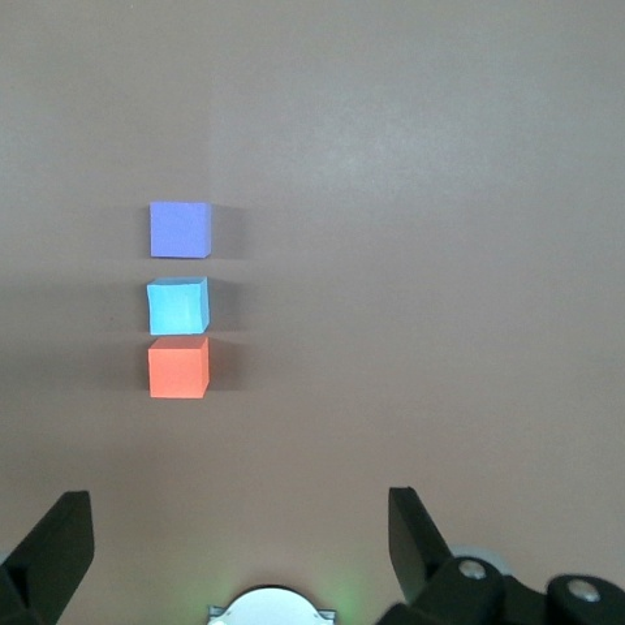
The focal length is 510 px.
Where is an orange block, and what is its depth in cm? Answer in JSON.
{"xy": [180, 358], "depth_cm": 59.5}
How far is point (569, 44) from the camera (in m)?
0.57
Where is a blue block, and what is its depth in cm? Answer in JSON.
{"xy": [180, 309], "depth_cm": 58.8}
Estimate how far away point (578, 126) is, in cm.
58.7
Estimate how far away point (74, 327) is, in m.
0.65
